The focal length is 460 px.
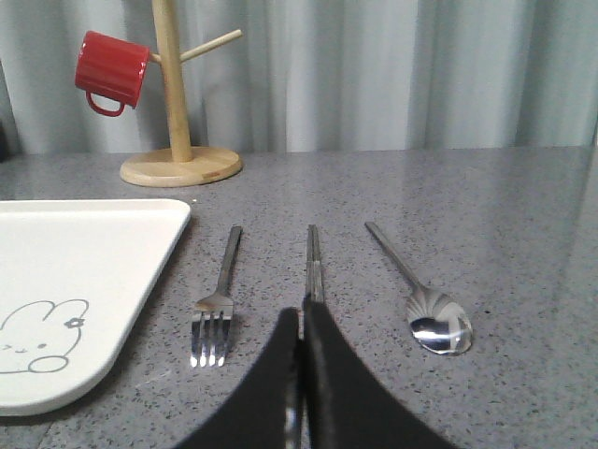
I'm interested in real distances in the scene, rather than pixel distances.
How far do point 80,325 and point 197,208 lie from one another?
7.94 inches

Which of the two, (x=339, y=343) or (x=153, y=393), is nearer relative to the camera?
(x=339, y=343)

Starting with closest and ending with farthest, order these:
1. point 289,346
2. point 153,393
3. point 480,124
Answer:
1. point 289,346
2. point 153,393
3. point 480,124

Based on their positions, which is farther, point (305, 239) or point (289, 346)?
point (305, 239)

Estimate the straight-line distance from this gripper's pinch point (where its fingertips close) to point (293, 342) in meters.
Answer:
0.025

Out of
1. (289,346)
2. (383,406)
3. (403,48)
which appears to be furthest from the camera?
(403,48)

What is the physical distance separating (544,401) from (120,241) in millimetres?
324

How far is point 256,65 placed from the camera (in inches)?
25.14

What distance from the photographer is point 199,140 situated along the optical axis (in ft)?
2.229

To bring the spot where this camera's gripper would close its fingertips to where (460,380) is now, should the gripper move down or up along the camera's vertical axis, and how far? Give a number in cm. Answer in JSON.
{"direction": "down", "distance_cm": 5.4}

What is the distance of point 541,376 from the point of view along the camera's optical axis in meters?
0.241

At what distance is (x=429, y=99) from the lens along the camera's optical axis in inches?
25.99

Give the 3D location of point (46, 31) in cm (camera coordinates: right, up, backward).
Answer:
(-33.8, 24.6, -62.8)

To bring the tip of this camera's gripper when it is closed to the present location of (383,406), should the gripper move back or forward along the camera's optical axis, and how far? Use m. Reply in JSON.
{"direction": "back", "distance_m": 0.046}

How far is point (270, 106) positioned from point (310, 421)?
0.600 m

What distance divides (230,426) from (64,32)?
0.705 metres

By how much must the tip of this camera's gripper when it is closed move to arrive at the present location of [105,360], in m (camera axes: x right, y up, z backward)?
(-0.099, -0.042, -0.118)

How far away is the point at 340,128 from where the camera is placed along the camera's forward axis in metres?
0.672

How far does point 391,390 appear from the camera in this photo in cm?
23.3

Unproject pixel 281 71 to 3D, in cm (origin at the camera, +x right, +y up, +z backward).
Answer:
(-2.0, 19.5, -63.5)

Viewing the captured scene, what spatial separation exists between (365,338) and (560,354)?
0.348ft

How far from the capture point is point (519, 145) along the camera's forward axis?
683 millimetres

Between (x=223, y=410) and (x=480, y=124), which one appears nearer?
(x=223, y=410)

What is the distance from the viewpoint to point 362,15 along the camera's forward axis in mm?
609

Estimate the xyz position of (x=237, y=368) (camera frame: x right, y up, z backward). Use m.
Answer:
(-0.032, -0.083, -0.250)

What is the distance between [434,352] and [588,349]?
86 millimetres

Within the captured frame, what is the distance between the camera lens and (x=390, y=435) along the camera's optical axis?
0.206 feet
